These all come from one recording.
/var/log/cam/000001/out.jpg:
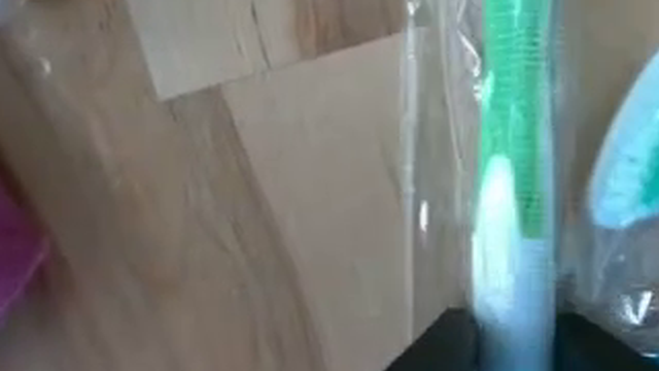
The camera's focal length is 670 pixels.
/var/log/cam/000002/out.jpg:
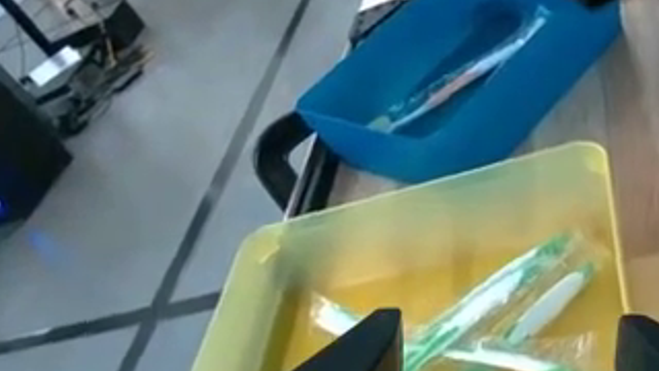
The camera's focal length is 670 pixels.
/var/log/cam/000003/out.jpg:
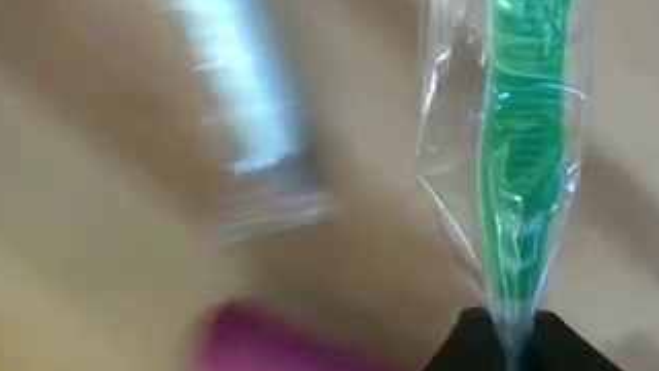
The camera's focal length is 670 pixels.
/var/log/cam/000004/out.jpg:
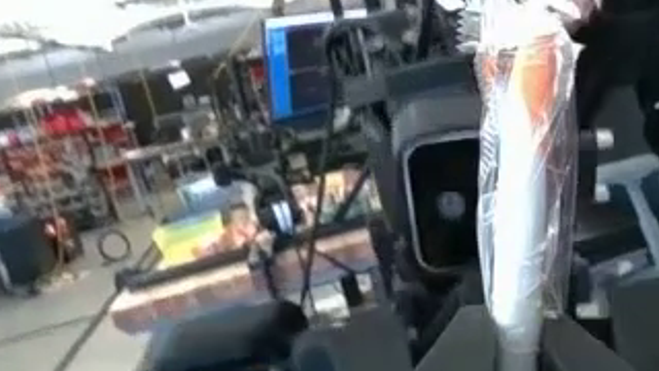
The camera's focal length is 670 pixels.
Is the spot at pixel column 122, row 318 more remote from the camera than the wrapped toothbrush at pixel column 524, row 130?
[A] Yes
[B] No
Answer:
[A]
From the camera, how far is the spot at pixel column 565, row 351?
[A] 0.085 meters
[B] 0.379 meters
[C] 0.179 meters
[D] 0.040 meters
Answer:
[A]
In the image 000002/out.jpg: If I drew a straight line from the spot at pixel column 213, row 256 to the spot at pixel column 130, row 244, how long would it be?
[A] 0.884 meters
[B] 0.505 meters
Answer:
[B]
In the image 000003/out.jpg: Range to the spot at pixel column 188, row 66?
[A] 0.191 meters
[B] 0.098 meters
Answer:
[A]
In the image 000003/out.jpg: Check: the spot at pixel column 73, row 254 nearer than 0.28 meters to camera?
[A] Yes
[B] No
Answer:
[A]
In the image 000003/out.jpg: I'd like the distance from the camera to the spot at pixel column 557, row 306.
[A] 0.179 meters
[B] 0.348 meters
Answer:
[A]
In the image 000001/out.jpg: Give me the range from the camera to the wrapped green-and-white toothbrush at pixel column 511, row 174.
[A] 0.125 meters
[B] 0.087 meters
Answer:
[B]
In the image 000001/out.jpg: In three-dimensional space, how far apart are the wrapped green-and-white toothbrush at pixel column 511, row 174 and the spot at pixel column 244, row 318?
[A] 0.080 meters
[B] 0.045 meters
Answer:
[B]
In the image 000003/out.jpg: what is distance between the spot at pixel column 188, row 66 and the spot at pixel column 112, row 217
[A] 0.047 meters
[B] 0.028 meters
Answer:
[A]
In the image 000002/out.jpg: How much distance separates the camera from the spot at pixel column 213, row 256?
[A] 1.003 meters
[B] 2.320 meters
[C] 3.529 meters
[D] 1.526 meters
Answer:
[B]
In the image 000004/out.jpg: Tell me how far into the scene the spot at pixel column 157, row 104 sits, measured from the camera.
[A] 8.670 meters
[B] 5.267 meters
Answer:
[B]
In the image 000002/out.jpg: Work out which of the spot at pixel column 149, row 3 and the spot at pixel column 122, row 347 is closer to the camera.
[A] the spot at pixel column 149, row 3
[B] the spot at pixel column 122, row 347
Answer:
[B]
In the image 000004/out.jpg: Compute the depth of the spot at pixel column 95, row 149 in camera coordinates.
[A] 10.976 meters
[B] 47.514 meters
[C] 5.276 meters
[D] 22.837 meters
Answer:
[C]
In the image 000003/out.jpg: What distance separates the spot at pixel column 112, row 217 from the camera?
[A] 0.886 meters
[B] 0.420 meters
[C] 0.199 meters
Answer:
[C]
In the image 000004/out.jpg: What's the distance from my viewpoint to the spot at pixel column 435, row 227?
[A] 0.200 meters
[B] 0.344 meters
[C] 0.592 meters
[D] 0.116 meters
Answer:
[A]
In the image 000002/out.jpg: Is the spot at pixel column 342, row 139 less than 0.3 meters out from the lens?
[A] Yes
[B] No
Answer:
[B]
